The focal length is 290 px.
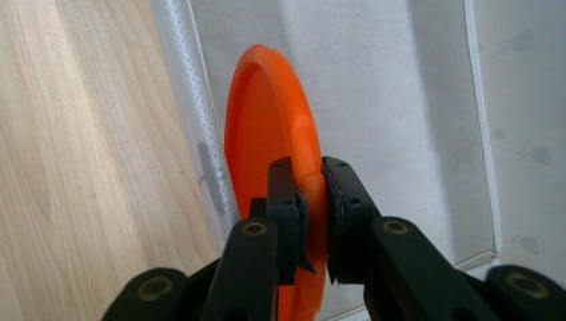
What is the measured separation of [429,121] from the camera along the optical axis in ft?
0.962

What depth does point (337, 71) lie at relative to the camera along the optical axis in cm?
27.1

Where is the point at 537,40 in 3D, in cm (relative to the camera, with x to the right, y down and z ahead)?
(21.3, -10.0, 24.2)

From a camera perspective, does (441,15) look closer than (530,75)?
No

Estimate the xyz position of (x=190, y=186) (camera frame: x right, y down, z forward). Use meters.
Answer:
(-0.082, 0.023, 0.257)

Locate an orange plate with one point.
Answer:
(267, 126)

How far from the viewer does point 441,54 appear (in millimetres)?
288

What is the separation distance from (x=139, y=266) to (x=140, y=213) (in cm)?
4.9

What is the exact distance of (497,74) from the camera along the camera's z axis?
27.9cm

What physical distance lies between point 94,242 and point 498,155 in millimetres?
398

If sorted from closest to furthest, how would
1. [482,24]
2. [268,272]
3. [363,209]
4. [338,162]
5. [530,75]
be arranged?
1. [268,272]
2. [363,209]
3. [338,162]
4. [530,75]
5. [482,24]

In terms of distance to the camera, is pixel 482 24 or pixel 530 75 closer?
pixel 530 75

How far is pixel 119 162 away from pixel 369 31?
0.253 m

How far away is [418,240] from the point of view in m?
0.068

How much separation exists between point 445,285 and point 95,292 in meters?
0.294

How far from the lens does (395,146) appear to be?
11.41 inches

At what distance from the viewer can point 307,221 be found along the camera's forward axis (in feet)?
0.291

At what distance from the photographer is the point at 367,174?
0.944 ft
